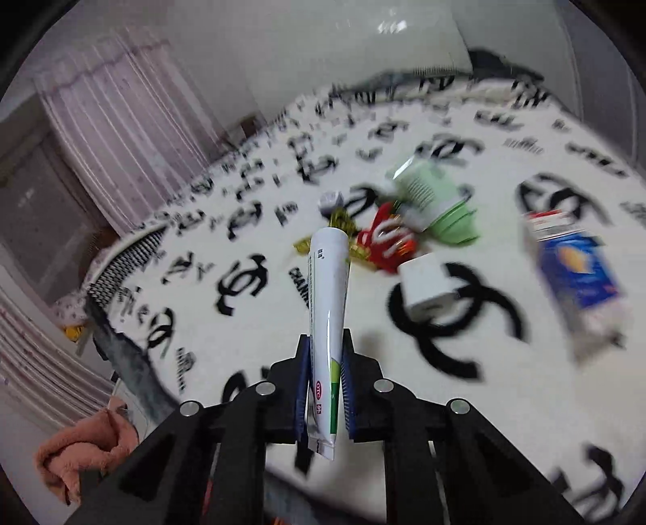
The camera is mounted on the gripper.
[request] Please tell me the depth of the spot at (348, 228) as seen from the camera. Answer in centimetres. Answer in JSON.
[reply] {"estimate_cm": 28.2}
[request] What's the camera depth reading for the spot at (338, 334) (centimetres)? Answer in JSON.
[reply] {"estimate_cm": 11.3}
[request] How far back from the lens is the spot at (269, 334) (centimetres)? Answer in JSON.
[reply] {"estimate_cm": 24.4}
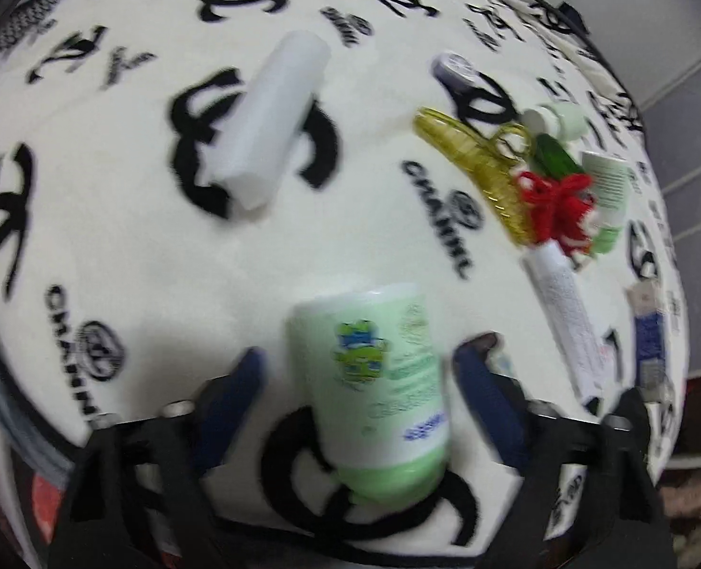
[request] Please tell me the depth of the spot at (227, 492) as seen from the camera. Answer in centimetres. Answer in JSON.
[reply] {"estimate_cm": 9.1}
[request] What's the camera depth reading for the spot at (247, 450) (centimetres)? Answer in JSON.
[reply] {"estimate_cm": 9.7}
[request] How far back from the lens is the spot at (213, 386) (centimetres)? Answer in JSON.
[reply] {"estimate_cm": 8.3}
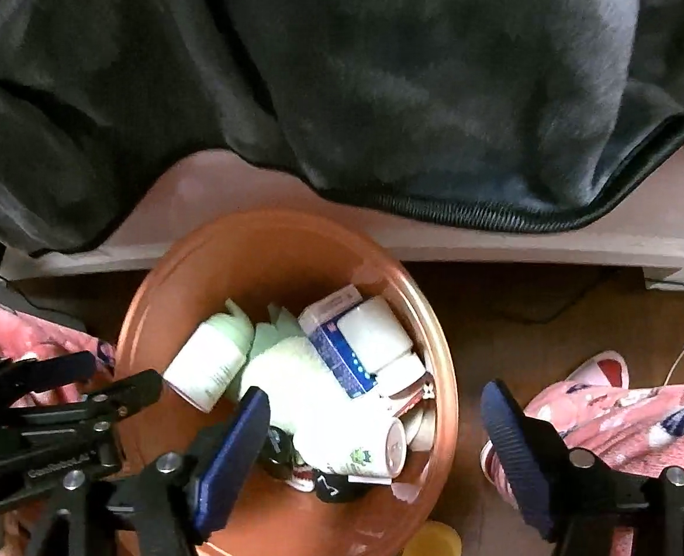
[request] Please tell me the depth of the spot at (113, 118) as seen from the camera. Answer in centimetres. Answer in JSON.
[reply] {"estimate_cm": 13.6}
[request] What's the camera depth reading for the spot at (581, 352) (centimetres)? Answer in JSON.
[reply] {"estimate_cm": 36.7}
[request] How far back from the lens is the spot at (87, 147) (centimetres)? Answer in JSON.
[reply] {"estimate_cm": 14.4}
